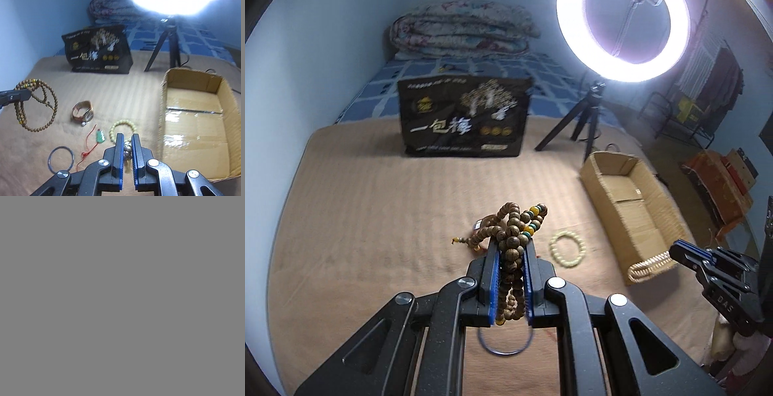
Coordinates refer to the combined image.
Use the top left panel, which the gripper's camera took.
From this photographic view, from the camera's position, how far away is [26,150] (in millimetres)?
275

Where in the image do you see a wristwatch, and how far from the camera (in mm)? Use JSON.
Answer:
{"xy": [83, 113], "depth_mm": 340}

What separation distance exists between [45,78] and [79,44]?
0.223 m

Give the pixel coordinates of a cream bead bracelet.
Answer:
(123, 130)

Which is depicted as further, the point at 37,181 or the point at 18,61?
the point at 18,61

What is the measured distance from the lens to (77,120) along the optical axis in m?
0.317

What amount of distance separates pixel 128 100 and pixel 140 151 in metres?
0.258

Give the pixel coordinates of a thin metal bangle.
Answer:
(61, 159)

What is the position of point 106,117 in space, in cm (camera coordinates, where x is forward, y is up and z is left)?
(31.9, -4.8, 3.4)

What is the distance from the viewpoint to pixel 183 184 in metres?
0.059

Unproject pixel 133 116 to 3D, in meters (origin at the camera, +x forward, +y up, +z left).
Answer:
(0.310, -0.043, -0.030)

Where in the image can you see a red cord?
(100,136)

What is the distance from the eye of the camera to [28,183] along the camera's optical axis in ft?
0.687

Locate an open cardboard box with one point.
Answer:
[237, 129]

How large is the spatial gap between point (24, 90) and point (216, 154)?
0.373 metres

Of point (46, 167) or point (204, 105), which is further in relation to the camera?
point (204, 105)

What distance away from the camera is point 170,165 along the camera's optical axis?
207 mm

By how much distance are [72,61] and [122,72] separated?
198 millimetres

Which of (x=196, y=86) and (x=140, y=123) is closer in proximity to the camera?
(x=140, y=123)

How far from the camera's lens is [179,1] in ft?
0.713

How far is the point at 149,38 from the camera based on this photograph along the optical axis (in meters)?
0.663

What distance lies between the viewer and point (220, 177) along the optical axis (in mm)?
162
